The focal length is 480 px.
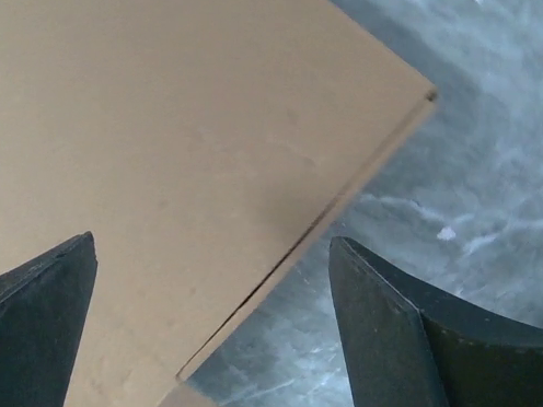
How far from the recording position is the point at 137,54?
228mm

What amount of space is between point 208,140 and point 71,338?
124 mm

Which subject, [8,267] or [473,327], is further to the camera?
[8,267]

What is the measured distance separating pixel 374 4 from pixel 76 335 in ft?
0.79

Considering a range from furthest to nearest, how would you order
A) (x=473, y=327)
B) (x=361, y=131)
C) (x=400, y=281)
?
1. (x=361, y=131)
2. (x=400, y=281)
3. (x=473, y=327)

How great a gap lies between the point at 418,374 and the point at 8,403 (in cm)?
7.6

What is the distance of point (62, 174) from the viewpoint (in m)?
0.23

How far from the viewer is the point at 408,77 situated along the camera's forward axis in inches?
8.52

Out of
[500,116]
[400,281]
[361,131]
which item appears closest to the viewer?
[400,281]

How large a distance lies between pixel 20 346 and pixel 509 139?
0.27m

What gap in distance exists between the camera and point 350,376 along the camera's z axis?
128 mm

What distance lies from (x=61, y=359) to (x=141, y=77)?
152 millimetres

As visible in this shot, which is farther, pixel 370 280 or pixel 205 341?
pixel 205 341

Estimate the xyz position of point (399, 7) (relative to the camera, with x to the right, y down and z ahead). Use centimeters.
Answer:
(7.3, -11.3, 27.5)

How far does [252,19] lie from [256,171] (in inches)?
2.84

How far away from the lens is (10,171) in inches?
9.30

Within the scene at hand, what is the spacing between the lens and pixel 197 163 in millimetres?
227

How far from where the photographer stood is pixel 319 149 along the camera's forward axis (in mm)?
221

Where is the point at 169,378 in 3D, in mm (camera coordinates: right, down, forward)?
(-51, 85, 231)

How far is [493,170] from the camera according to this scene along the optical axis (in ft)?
0.90

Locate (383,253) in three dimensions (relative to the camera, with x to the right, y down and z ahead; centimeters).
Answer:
(6.4, 2.9, 28.3)

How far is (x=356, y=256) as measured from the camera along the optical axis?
4.79 inches

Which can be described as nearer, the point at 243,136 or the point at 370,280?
the point at 370,280
